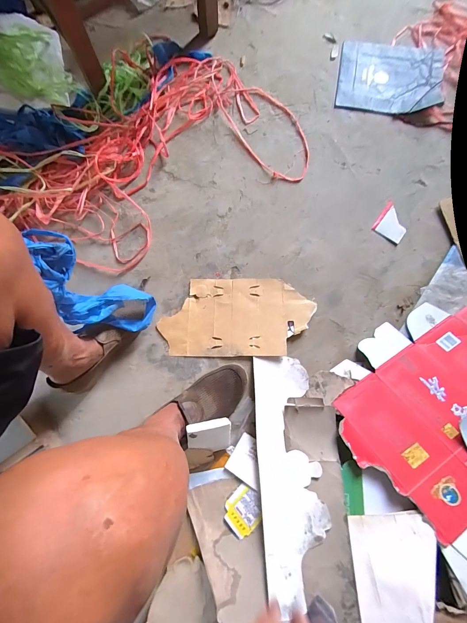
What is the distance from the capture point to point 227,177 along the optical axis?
2.568 ft

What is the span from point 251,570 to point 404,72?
4.518 feet

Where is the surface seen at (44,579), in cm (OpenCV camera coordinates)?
(-8.1, 11.6, 12.1)

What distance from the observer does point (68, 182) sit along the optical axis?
77.1 centimetres

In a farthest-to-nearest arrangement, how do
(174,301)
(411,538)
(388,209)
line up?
(388,209) > (174,301) > (411,538)

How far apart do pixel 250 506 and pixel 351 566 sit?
0.19 metres

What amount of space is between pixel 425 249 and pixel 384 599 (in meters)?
0.74

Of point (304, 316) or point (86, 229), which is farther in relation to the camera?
point (86, 229)

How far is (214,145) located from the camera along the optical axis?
2.663 feet

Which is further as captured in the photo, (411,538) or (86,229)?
(86,229)

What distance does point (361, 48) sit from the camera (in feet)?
3.00

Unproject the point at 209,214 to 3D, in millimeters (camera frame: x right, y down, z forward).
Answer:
(-65, -261, 758)

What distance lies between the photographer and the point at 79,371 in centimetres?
55.6

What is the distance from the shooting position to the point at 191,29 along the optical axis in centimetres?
101.2

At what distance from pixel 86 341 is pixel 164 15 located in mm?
1156

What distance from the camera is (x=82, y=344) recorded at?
0.54 metres

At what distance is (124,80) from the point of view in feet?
2.90

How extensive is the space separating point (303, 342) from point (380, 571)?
1.388 feet

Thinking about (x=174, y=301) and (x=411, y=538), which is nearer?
(x=411, y=538)

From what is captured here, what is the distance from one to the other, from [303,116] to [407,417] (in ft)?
2.81

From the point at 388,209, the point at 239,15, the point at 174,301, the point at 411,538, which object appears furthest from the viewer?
the point at 239,15

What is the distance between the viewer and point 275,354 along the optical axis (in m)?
0.66

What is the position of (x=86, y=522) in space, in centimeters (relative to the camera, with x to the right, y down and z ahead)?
(-7.0, 10.1, 13.6)
